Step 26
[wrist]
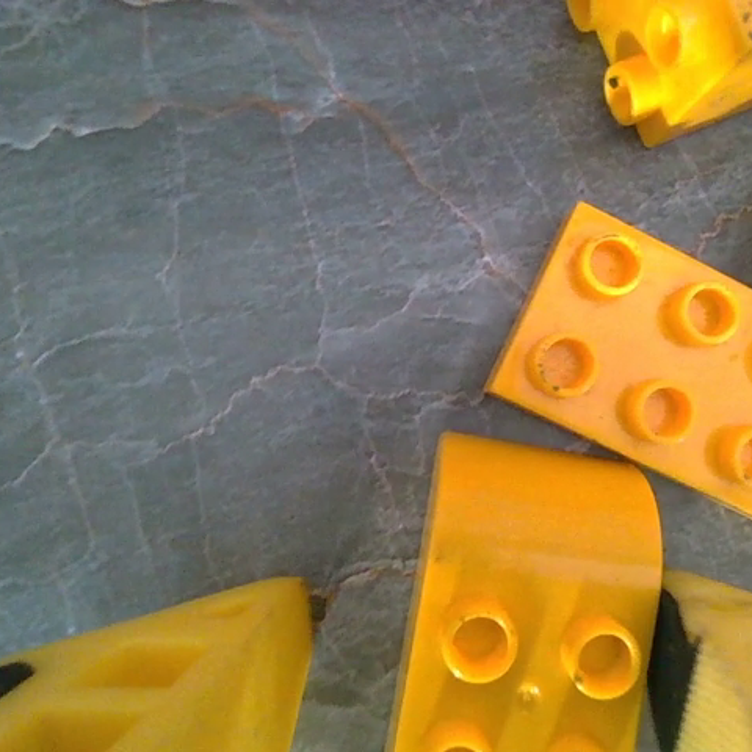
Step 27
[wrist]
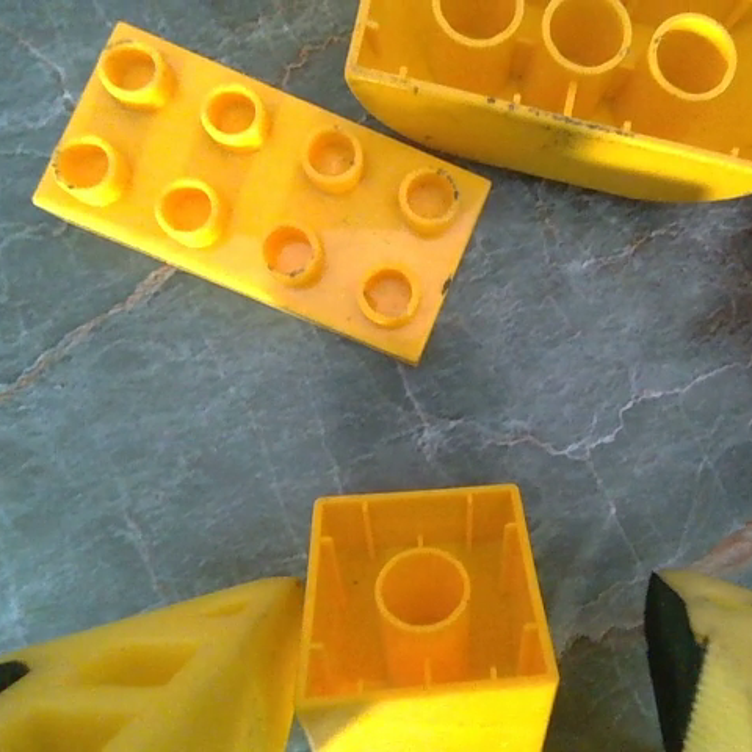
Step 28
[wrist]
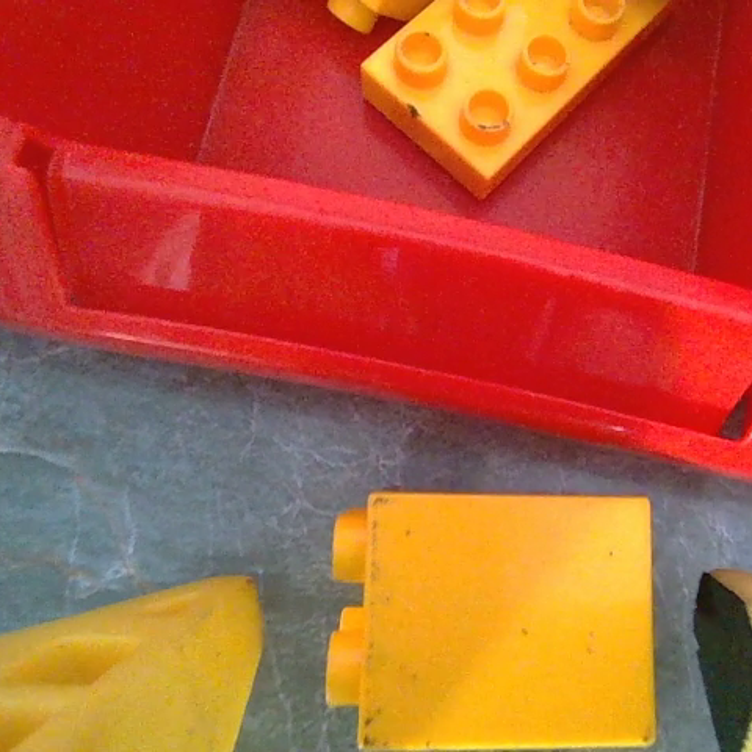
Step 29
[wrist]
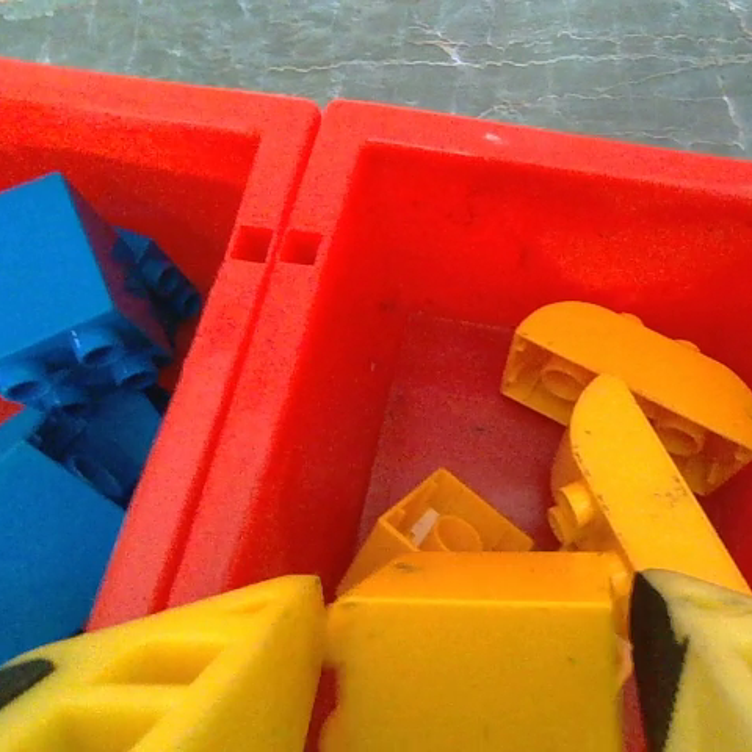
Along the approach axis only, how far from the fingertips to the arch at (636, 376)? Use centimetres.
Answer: 6.5 centimeters
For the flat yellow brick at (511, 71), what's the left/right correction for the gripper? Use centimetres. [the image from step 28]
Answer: 0.7 centimeters right
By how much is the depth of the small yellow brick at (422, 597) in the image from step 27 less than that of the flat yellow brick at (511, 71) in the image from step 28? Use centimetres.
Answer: 2.3 centimeters
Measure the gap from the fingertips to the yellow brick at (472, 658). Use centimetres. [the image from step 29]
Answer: 1.1 centimeters
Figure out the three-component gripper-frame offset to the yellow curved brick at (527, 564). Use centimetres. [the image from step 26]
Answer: 0.7 centimeters right, then 1.6 centimeters up, then 0.8 centimeters back
